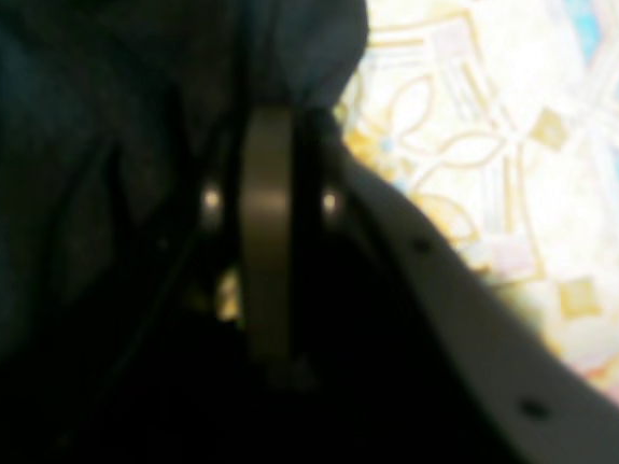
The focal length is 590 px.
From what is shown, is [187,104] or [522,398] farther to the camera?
[187,104]

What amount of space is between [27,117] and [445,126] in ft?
0.268

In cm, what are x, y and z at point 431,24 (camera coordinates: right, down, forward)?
(2.5, -4.3, 12.0)

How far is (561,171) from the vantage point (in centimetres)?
11.9

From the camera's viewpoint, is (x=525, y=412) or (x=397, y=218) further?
(x=397, y=218)

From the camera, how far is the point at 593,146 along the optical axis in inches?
4.68

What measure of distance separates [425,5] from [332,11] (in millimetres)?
22

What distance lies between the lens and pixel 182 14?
11.0 cm

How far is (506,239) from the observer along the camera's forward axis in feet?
0.390

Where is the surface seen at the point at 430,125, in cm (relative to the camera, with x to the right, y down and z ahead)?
(2.4, -2.2, 12.0)

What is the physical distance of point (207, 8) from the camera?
11.0 centimetres

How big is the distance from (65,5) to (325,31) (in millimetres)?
51

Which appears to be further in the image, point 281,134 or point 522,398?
point 281,134

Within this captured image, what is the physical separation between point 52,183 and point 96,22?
0.033 metres

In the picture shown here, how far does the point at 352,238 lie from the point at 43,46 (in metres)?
0.070

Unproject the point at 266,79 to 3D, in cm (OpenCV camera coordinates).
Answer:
(-0.8, -2.9, 10.9)

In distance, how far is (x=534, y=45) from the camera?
120 mm

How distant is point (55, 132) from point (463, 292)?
0.079 meters

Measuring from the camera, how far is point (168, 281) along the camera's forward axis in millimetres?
77

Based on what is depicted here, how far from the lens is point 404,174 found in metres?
0.120

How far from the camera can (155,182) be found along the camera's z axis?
10.8 cm
